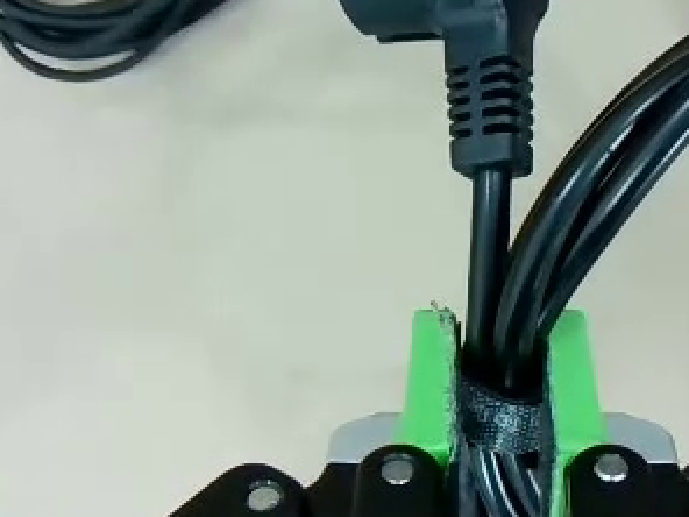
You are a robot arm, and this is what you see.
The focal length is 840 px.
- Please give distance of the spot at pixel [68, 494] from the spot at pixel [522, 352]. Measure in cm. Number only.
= 37.0
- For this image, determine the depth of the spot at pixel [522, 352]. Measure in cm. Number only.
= 13.9
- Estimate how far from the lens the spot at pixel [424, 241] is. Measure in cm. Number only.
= 33.3
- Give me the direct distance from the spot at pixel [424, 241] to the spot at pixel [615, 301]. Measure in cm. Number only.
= 8.5
